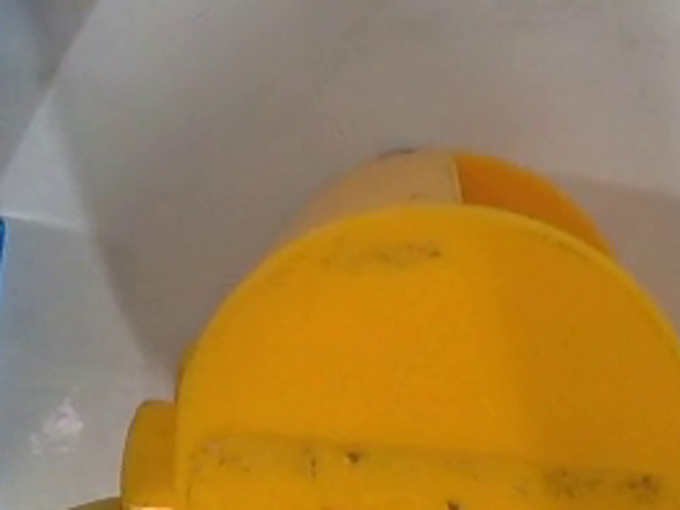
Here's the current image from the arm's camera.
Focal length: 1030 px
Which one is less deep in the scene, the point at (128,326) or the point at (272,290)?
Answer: the point at (272,290)
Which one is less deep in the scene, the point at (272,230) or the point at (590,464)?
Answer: the point at (590,464)
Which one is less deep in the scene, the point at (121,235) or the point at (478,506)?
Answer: the point at (478,506)
